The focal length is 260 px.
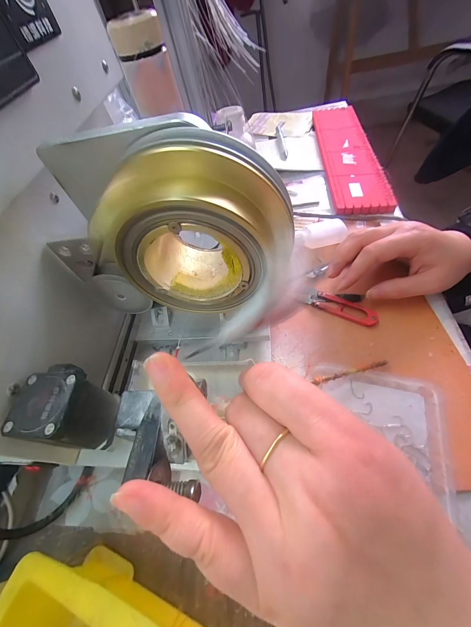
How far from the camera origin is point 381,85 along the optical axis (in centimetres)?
139.3

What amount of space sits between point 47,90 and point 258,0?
1410 mm

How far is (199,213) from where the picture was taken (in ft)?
0.42

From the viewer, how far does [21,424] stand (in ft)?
0.54

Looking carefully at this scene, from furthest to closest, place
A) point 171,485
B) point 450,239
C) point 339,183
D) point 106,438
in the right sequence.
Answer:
point 339,183
point 450,239
point 106,438
point 171,485

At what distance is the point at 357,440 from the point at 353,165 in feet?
1.52

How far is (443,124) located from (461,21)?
2.421ft

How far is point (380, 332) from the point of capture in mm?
269

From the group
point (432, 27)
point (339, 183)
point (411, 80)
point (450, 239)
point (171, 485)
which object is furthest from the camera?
point (411, 80)

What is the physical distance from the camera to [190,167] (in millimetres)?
129

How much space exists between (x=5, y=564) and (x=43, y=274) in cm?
23.8

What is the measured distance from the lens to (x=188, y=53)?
0.763 feet

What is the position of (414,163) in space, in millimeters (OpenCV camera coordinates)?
(1097, -921, 1594)

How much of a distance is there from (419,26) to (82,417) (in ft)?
6.08

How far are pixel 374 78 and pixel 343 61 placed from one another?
179 millimetres

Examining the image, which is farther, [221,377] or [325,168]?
[325,168]

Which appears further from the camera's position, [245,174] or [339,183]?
[339,183]

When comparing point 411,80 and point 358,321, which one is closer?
point 358,321

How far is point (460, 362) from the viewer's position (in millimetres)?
240

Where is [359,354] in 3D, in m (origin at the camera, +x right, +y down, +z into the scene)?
(0.124, 0.041, 0.262)

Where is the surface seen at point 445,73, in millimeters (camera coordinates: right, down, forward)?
(1172, -1342, 1453)

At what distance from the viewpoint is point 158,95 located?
0.35 meters

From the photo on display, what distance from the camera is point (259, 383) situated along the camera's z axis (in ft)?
0.37
